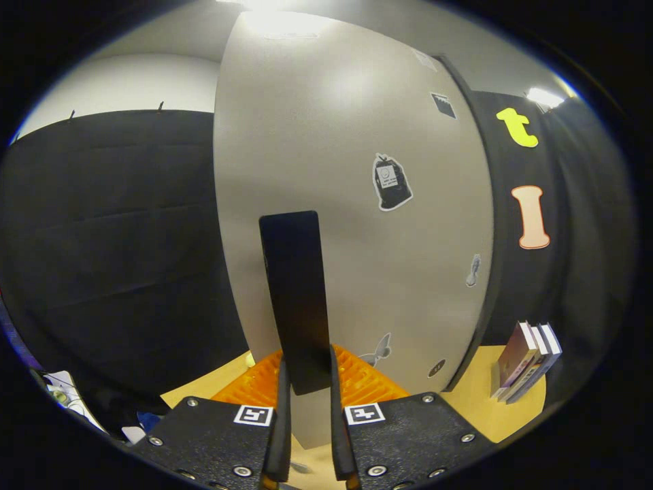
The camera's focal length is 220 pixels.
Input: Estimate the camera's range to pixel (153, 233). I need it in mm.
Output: 723 mm.
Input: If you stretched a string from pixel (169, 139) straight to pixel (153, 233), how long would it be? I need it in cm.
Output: 51.5 cm.
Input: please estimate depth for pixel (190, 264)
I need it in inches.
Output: 33.3 in.
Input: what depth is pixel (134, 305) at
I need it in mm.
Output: 639 mm.
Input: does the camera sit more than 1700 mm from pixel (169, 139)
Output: No.
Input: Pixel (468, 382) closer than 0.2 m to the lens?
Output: No.
